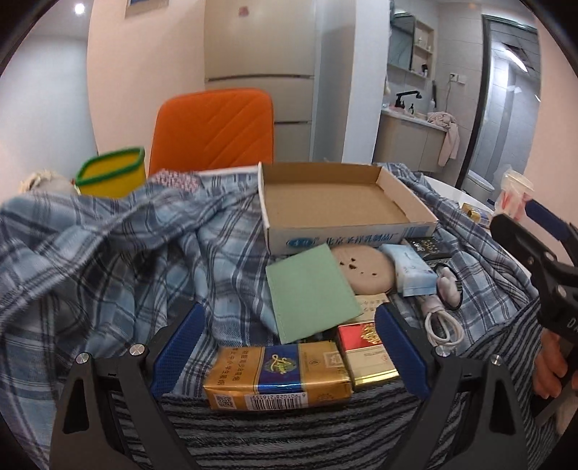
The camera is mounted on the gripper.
| camera proximity point (251, 135) vs point (367, 133) | Point (251, 135). |
| distance from camera to point (201, 294) | 184 mm. |
| range to point (228, 404) | 102 mm. |
| point (251, 135) distance from point (228, 404) | 506 mm. |
| which farther point (214, 139) vs point (347, 159) | Point (347, 159). |
